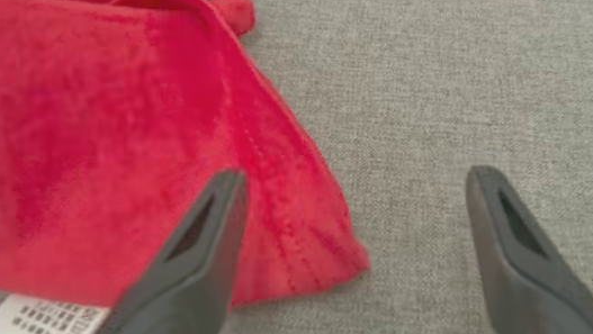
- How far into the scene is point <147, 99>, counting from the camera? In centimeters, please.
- That's 14.6 cm.
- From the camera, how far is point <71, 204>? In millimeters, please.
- Looks like 137 mm.
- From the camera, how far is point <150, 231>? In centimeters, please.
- About 13.5 cm from the camera.
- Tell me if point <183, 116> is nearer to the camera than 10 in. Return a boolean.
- true
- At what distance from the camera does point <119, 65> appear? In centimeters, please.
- The camera is 14.5 cm from point <119, 65>.
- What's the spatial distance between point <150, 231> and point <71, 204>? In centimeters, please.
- It's about 1.9 cm.
